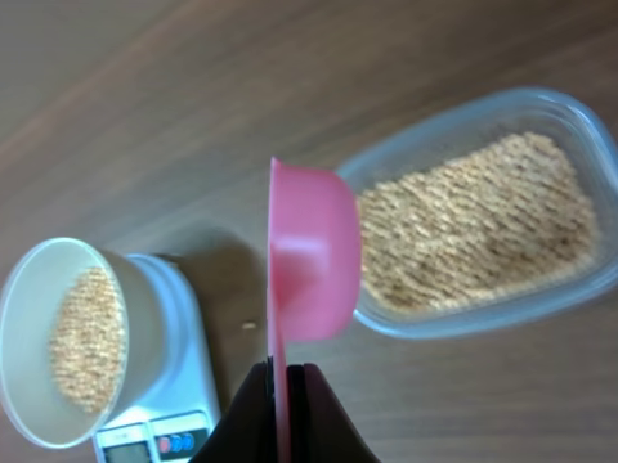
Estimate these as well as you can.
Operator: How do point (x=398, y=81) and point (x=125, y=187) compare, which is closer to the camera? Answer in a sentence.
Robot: Point (x=398, y=81) is nearer the lens.
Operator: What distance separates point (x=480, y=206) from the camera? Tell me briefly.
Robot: 26.4 cm or so.
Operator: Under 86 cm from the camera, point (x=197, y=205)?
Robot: yes
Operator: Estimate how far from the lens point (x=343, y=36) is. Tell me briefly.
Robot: Roughly 36.5 cm.
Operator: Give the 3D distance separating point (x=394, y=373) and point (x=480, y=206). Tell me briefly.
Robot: Around 13.7 cm, point to point.
